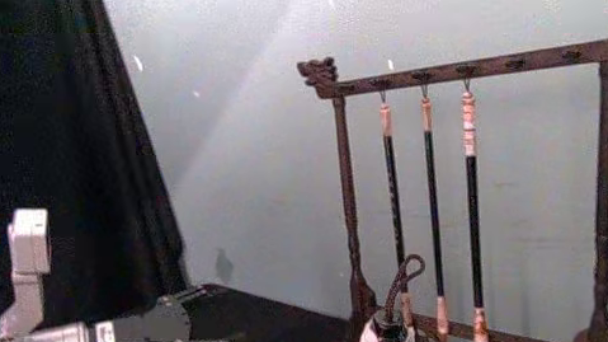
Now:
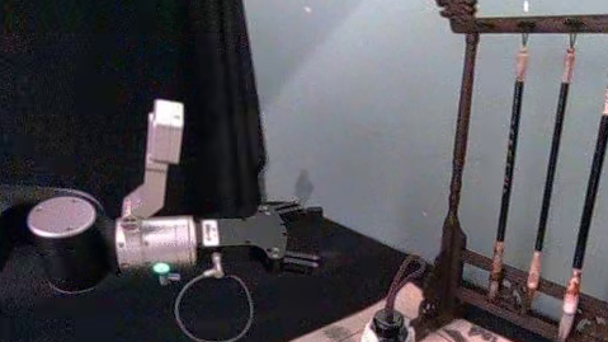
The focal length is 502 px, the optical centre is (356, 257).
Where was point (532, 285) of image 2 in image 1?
[443, 330]
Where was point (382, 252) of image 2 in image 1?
[303, 321]
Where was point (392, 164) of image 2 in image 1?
[302, 231]
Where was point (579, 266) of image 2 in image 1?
[480, 304]
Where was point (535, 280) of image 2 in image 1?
[444, 325]
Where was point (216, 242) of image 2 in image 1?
out of view
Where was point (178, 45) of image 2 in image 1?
[73, 146]
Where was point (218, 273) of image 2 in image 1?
out of view
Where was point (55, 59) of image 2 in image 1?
out of view
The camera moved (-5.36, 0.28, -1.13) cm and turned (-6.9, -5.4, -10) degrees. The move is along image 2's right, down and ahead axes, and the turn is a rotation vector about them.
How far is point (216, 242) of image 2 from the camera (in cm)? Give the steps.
In image 1: out of view, so can't triangulate
Depth by eye ≈ 52.4 cm
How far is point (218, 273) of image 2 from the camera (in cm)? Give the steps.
In image 1: out of view, so can't triangulate
Depth by eye ≈ 50.8 cm
